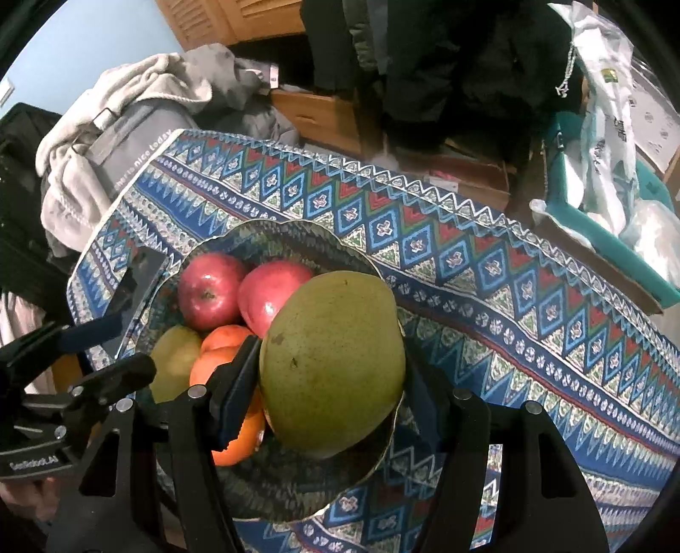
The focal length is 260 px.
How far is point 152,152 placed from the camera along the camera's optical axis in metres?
0.40

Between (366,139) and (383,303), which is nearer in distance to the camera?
(383,303)

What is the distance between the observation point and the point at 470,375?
15.7cm

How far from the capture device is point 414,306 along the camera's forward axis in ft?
0.66

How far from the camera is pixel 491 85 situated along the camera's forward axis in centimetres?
29.2

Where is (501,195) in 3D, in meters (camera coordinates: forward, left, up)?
(0.455, -0.369, 0.171)

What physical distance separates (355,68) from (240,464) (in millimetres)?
598

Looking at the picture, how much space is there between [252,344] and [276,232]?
0.499 ft

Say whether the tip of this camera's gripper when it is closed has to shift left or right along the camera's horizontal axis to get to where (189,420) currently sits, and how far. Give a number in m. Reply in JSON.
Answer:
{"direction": "left", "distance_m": 0.042}

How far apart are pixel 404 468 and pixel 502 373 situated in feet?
0.32

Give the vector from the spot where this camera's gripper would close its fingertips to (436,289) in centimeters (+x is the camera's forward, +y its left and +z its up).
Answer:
(6.9, -8.5, 2.5)

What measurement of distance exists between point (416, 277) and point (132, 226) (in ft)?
1.40

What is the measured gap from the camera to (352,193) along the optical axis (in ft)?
0.84

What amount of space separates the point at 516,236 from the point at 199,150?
0.43m

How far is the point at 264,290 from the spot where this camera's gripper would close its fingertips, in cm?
6.6

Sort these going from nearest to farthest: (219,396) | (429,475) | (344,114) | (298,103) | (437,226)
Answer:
(219,396)
(429,475)
(437,226)
(344,114)
(298,103)

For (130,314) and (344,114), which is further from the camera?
(344,114)

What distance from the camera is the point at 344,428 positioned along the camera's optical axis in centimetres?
8.2

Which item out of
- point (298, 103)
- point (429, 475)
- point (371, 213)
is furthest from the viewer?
point (298, 103)

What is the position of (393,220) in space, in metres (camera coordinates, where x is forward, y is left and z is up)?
(0.234, -0.060, 0.051)

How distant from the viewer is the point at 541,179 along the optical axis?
0.946 feet

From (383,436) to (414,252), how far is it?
15.3 cm

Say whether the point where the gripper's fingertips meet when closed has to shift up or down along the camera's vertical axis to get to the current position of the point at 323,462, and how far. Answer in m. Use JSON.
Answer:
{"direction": "down", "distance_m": 0.106}

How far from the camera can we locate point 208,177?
323mm

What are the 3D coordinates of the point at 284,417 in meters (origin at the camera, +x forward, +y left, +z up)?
(0.085, 0.016, -0.052)

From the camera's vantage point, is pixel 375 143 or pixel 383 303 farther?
pixel 375 143

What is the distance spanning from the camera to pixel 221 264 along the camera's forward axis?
202 millimetres
